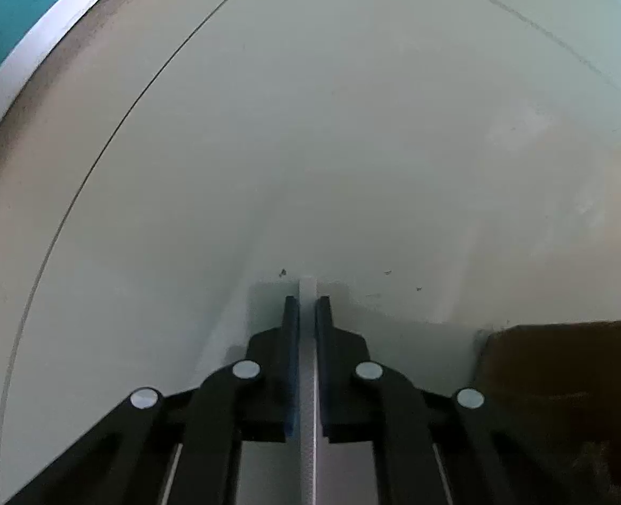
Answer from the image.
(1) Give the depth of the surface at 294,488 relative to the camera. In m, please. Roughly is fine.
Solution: Approximately 0.11 meters.
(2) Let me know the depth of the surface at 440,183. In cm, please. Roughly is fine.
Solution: 14 centimeters from the camera.
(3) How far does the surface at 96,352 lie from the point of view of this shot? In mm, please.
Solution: The camera is 124 millimeters from the surface at 96,352.
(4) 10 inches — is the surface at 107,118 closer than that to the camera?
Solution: yes
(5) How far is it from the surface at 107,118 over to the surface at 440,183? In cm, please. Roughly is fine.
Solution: I'd say 18 centimeters.
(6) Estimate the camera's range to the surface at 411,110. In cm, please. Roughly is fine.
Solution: The surface at 411,110 sits about 15 centimeters away.
